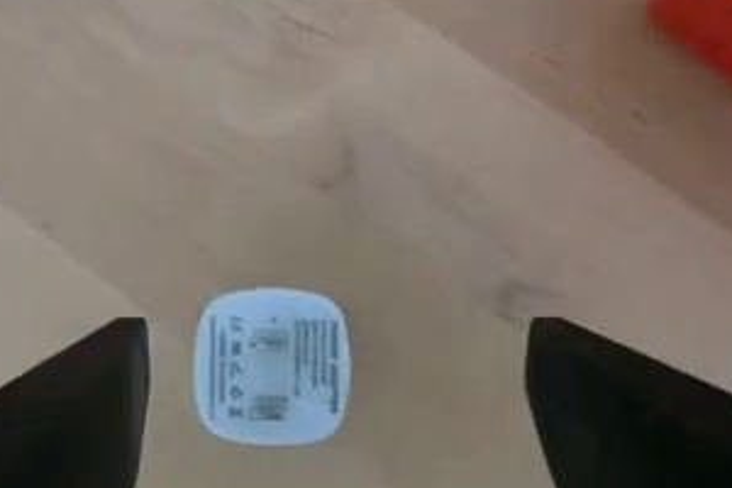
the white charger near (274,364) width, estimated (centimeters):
2.8
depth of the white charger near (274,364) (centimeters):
14.3
